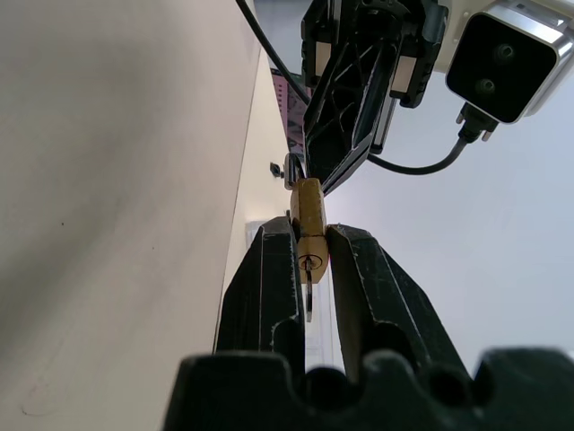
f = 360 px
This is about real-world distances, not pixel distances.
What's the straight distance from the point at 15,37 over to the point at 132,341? 15.8cm
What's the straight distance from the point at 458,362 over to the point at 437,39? 12.8cm
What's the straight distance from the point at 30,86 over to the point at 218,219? 22.9cm
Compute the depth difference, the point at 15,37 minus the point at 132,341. -7.0cm
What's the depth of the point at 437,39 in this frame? 14.1cm
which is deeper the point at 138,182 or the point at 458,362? the point at 138,182
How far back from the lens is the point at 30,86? 13.9cm
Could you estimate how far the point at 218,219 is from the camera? 35.8cm
